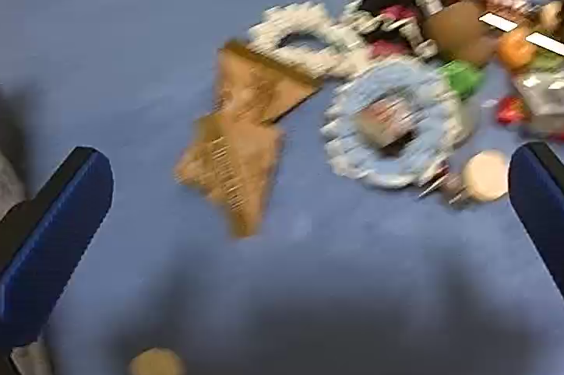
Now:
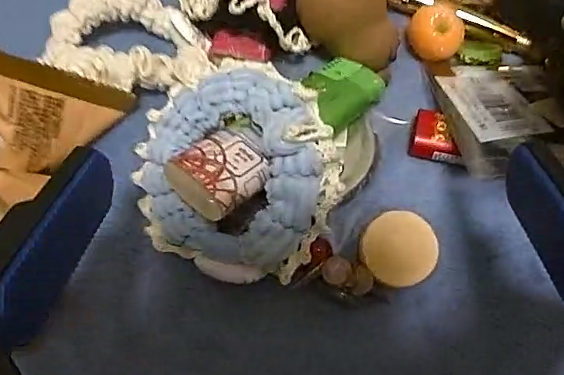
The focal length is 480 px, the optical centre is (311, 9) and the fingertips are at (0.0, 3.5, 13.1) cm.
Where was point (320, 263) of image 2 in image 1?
[443, 176]
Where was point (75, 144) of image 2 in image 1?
[284, 108]
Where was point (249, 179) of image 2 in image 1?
[405, 122]
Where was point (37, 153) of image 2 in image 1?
[263, 111]
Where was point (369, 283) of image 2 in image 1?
[470, 191]
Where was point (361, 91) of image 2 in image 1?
[467, 81]
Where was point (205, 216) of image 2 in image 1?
[376, 146]
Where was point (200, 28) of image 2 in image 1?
[365, 38]
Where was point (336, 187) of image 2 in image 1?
[455, 127]
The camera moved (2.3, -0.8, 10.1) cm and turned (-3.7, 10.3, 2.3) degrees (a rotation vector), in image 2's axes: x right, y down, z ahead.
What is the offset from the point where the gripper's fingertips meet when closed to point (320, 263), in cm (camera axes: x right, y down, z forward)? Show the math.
Match in image 1: (443, 176)
Lens distortion: noticeable, but triangulation still works here
With the camera's turn undone = (443, 176) rotated by (3.7, -10.3, -2.3) degrees = (358, 134)
Shift in y = 134 - 263 = -129 px
Pixels from centre = 134 - 9 = 125 px
Depth = (focal length * move down - pixels from centre * move ahead) / shift = (480 * (-0.8) - 125 * 10.1) / (-129) = (-384 - 1262.5) / (-129) = -1646.5 / (-129) = 12.8 cm
Right of the camera ≈ 0.3 cm
Down from the camera ≈ 7.6 cm
From the fingertips = (right, down, depth) - fingertips = (0.3, 7.6, 12.8) - (0.0, 3.5, 13.1) = (0.3, 4.1, -0.3) cm
Between the fingers? no
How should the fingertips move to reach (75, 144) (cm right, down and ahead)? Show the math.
Match in image 1: (284, 108)
Lens distortion: too large to triangulate
Depth by eye ≈ 14.3 cm
Right of the camera ≈ -8.0 cm
Down from the camera ≈ 4.6 cm
From the fingertips = (right, down, depth) - fingertips = (-8.0, 4.6, 14.3) - (0.0, 3.5, 13.1) = (-8.0, 1.1, 1.2) cm
Between the fingers? no
